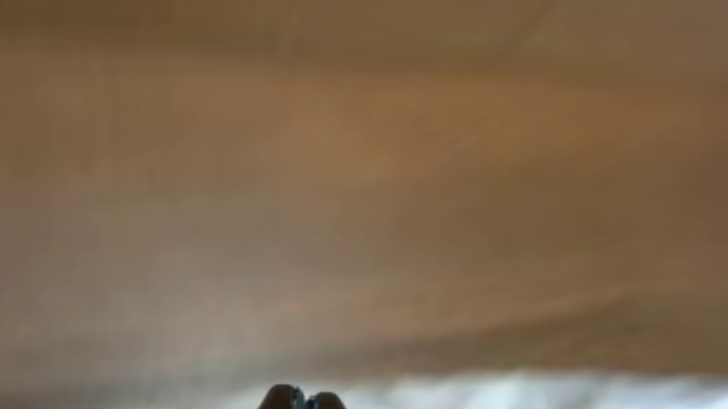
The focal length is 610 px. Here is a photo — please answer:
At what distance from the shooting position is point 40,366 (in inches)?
8.33

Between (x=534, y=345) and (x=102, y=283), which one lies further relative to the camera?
(x=534, y=345)

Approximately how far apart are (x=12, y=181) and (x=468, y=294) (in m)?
0.209

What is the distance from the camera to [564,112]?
1.281 feet

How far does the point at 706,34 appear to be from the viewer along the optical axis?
0.412 m

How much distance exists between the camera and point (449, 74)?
36.7 cm

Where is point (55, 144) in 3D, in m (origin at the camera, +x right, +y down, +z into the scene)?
(-0.133, -0.026, 0.251)

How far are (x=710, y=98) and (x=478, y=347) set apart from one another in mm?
298

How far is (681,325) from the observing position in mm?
345

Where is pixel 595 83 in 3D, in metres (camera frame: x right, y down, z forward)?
(0.151, -0.080, 0.417)

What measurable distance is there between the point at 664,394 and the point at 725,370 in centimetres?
5.3

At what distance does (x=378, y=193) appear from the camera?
1.005 ft

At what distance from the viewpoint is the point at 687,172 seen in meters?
0.411

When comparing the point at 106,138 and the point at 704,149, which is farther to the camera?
the point at 704,149

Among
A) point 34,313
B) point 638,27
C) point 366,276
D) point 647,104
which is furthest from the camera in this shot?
point 647,104

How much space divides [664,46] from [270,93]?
0.267 m

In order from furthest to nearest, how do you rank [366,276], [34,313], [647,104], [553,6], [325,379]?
[647,104]
[553,6]
[366,276]
[325,379]
[34,313]

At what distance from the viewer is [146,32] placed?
291mm

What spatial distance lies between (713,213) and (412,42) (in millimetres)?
221

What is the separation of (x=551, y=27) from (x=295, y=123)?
0.165 metres

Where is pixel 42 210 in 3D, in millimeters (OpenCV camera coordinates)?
(-130, 2, 237)

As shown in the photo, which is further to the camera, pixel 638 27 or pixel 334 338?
pixel 638 27

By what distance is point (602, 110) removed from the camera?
0.406m
